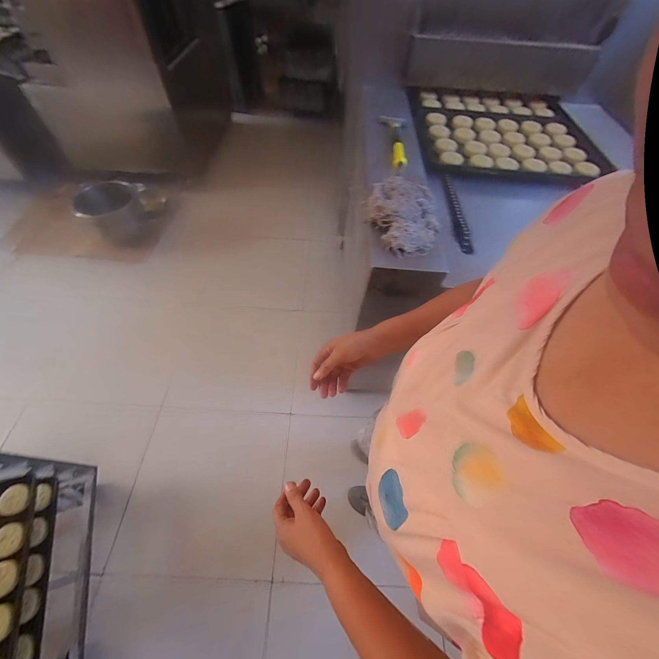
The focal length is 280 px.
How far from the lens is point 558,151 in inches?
39.76

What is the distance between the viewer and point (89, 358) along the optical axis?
4.726ft

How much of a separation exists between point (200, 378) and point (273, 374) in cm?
40.3

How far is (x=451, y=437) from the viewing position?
23.2 centimetres

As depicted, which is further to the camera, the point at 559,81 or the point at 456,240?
the point at 559,81

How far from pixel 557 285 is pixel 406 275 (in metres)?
0.453

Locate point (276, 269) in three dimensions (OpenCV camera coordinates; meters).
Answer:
(-0.400, -0.453, 2.134)

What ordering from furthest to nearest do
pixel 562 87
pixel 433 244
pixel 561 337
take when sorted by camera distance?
pixel 562 87 → pixel 433 244 → pixel 561 337

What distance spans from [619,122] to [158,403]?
235.2cm

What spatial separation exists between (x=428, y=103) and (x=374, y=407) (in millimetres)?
1311

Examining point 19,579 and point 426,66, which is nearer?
point 19,579

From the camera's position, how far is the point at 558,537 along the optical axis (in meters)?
0.139

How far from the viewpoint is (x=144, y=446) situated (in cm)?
129.8

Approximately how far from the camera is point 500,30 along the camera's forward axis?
1057mm

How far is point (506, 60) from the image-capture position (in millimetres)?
1134

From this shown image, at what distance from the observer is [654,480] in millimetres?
120

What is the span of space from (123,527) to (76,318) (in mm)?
1135

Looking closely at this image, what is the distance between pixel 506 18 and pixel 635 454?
62.29 inches

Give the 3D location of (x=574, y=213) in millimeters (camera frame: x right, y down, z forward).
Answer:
(198, -94, 230)

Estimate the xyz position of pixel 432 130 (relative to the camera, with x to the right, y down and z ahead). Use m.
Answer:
(0.389, -0.747, 1.072)

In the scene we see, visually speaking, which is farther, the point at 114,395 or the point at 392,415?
the point at 114,395

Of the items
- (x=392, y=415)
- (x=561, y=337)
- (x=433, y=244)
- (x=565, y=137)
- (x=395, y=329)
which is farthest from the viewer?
(x=565, y=137)

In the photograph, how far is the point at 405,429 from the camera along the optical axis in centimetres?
28.5
